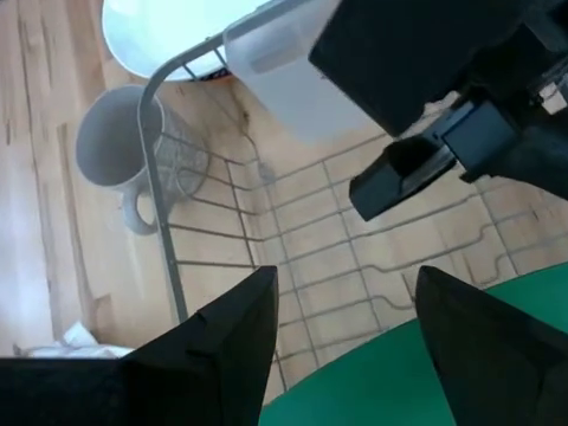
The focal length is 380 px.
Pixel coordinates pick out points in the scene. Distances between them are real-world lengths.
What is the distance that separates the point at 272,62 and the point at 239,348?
9.50 inches

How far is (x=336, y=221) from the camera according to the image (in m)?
0.373

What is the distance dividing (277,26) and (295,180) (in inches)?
6.32

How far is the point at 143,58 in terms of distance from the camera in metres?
0.433

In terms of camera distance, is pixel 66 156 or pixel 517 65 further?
pixel 66 156

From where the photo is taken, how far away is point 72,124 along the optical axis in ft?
1.697

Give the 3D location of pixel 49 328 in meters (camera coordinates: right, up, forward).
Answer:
(-0.280, -0.138, 0.465)

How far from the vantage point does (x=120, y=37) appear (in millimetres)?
440

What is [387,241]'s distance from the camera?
353 millimetres

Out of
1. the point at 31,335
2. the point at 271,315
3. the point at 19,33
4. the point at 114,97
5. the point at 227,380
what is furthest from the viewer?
the point at 19,33

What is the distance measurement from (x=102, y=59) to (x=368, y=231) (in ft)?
1.401

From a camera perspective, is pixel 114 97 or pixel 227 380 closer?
pixel 227 380

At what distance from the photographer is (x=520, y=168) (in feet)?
0.447

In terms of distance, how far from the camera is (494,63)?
0.130 metres

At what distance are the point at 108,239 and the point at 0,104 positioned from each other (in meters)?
0.300

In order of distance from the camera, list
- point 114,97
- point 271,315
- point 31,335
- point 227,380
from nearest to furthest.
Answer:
point 227,380 → point 271,315 → point 114,97 → point 31,335

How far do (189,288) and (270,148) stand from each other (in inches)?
6.81

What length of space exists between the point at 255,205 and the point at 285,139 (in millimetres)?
78

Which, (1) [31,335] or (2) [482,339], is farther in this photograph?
(1) [31,335]

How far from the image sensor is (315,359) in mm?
355

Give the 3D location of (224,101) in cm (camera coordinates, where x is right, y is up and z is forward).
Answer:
(-6.9, 12.9, 44.6)

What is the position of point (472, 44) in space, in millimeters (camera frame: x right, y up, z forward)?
(43, 39, 86)

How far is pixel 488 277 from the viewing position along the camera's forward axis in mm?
319
